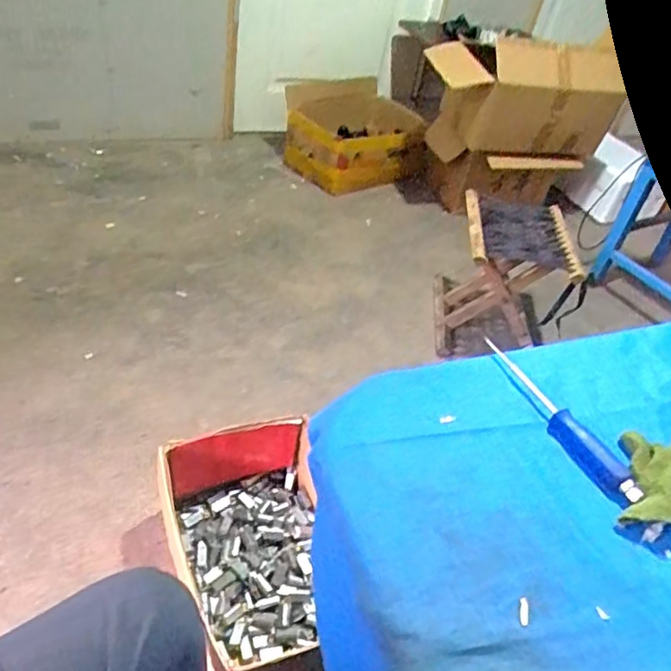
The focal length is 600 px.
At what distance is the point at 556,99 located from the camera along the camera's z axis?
187.7 centimetres

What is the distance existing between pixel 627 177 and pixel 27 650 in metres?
2.095

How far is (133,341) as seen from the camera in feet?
4.664

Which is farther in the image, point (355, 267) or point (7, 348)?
point (355, 267)

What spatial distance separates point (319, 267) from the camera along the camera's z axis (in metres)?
1.745

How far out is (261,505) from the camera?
1.106 m

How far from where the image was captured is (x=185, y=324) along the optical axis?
4.861ft

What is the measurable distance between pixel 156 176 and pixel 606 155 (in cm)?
157.8

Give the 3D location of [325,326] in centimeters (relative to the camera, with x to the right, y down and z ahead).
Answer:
(-2.5, -2.3, 153.8)

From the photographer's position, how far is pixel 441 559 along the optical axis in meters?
0.405

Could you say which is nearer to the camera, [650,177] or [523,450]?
[523,450]

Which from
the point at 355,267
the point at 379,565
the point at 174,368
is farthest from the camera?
the point at 355,267

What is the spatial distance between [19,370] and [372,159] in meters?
1.313

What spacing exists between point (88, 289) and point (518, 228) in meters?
1.072

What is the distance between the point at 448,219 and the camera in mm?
2087

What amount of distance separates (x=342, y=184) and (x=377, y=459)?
177.4 centimetres

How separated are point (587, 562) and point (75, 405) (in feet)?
3.623

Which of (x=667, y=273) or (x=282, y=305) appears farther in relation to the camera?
(x=667, y=273)

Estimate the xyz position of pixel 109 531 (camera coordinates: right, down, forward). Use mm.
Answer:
(-394, 342, 1051)

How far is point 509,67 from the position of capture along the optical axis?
1786mm

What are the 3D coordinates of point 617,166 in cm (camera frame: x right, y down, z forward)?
(100.6, -60.6, 215.7)

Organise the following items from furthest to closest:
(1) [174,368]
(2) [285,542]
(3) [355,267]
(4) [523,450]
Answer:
1. (3) [355,267]
2. (1) [174,368]
3. (2) [285,542]
4. (4) [523,450]

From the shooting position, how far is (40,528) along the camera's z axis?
3.425 ft
